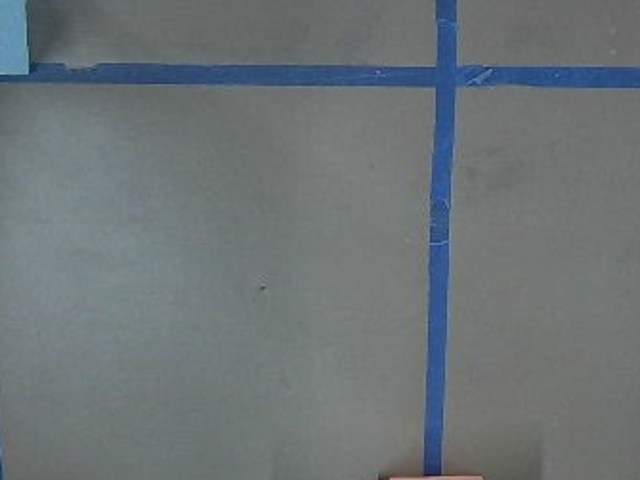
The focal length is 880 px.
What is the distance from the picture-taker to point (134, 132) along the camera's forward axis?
18.32 inches

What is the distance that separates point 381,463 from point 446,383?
5.9 cm

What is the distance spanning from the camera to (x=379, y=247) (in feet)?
1.52

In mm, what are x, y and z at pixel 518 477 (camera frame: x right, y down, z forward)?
(111, 132, 479)

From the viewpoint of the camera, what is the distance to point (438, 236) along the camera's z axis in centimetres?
46.0

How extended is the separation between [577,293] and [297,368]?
0.16 metres

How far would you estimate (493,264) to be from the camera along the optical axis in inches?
18.12

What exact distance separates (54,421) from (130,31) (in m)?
0.21

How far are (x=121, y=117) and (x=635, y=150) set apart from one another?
0.862 ft

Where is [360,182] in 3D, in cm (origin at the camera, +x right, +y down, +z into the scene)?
(2.1, -2.9, 45.9)

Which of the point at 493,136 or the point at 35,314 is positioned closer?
the point at 493,136

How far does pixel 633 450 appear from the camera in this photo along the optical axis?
0.47 metres

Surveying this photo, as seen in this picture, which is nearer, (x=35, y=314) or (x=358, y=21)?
(x=358, y=21)

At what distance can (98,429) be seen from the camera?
19.46 inches

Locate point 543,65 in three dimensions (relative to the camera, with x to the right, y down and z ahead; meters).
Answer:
(0.112, -0.087, 0.442)

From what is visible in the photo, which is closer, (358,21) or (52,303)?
(358,21)

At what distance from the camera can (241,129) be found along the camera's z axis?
0.46m

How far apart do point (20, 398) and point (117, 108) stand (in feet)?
0.56

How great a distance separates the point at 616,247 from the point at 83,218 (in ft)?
0.92

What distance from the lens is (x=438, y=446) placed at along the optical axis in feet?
1.57

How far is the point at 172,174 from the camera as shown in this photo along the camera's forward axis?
467 millimetres
